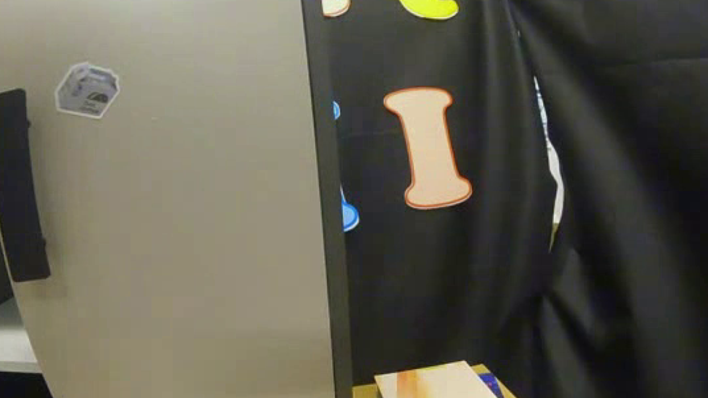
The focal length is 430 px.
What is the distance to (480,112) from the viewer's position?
3.357ft

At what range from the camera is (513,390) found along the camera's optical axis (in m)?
0.990

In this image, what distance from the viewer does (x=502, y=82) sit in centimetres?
102.4

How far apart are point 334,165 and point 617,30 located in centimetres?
78.0

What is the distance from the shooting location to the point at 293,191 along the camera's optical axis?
31.9 centimetres

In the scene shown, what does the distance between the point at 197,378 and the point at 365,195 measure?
0.621 metres

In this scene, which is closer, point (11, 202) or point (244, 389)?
point (11, 202)

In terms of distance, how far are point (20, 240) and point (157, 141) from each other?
13.2 centimetres

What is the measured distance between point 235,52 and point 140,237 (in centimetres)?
17.6

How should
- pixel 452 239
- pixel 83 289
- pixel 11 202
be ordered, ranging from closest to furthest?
pixel 11 202
pixel 83 289
pixel 452 239

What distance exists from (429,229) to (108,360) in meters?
0.761

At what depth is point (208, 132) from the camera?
0.294 metres

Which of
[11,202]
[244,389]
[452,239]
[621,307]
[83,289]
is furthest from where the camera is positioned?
[452,239]

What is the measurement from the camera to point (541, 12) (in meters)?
0.913

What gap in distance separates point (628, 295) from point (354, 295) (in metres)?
0.600

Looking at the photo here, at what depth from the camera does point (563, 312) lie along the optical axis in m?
0.929

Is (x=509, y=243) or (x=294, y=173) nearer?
(x=294, y=173)

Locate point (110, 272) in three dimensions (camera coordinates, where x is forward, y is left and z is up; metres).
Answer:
(0.274, 0.185, -0.059)

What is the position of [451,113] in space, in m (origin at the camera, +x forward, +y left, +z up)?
(0.980, -0.239, 0.237)

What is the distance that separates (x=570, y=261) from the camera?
95.6cm

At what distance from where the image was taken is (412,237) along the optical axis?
0.917 m

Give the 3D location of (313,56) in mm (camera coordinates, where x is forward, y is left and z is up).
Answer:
(312, 29, 129)
